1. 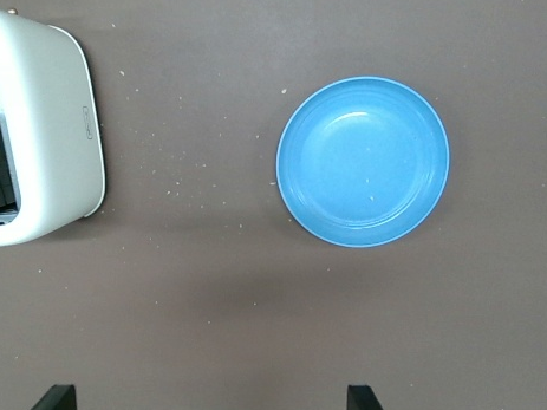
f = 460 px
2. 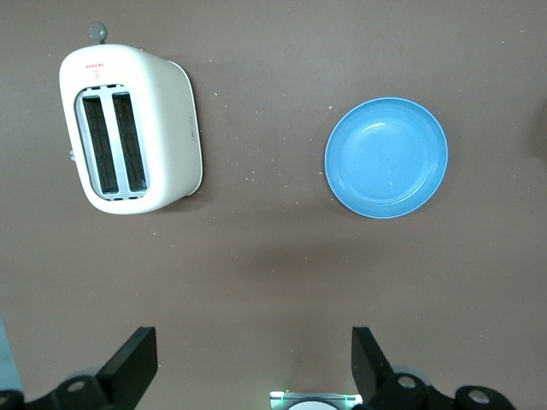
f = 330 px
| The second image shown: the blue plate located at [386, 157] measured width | 20.0 cm. |
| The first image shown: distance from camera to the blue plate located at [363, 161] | 54.9 cm. |
